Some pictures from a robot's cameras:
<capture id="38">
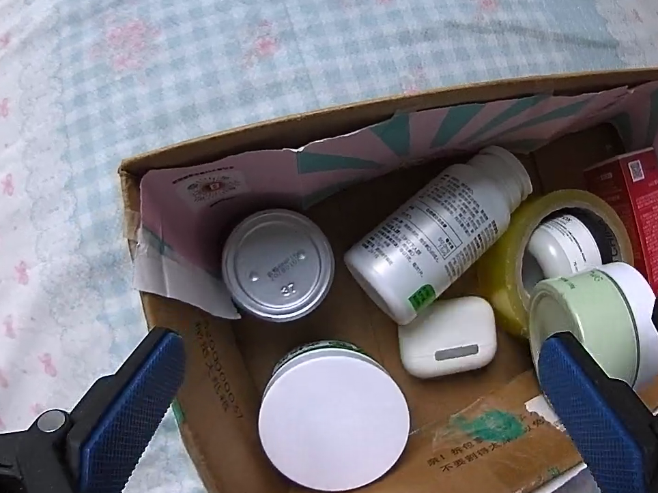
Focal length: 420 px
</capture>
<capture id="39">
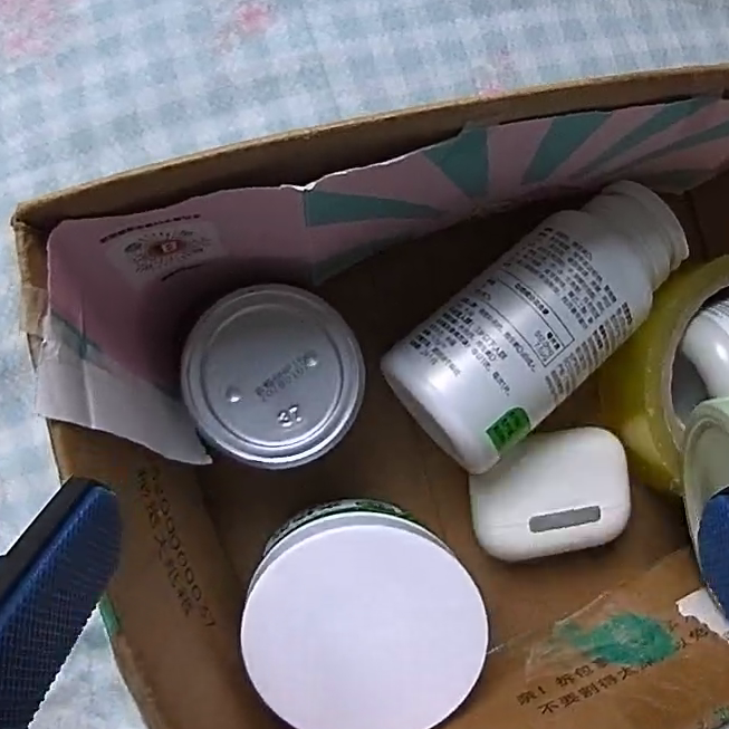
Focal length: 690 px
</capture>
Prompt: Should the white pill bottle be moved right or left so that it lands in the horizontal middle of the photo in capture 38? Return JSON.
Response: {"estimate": "left"}

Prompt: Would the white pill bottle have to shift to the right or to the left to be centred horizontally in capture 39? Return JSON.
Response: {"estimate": "left"}

